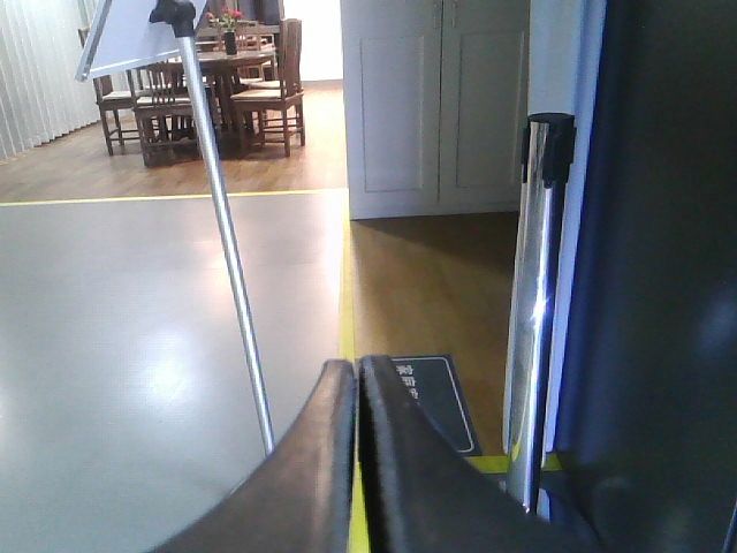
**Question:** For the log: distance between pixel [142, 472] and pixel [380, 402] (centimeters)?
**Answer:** 151.7 cm

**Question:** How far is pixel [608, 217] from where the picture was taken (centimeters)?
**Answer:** About 100.8 cm from the camera.

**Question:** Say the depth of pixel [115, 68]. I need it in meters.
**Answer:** It's about 0.804 m away.

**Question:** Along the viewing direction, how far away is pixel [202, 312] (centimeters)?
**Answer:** Looks like 216.1 cm.

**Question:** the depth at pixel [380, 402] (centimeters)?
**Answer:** Around 9.5 cm.

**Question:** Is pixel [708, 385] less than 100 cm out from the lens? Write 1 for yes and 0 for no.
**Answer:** 1

